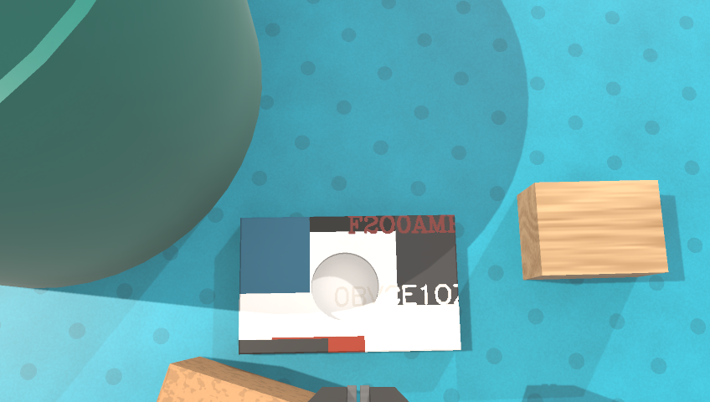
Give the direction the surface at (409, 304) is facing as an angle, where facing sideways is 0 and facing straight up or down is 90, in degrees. 90
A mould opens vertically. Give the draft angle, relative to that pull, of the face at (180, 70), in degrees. 0
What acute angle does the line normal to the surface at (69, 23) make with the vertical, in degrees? 0
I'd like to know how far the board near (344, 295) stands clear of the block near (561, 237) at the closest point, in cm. 2.5
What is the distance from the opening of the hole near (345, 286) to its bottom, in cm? 0.5
